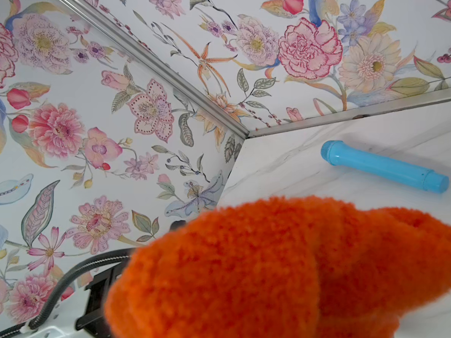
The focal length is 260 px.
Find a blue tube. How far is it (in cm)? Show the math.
Pixel: (384, 166)
Edges: (321, 148), (447, 188)
Apparent span = √((447 - 321)² + (188 - 148)²) = 132 px
Actual span ≈ 22.6 cm
Depth = focal length × actual span / apparent span = 260 × 22.6 / 132 = 44.5 cm
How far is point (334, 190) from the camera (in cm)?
51.9
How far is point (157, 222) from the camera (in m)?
0.831
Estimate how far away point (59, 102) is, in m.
0.673
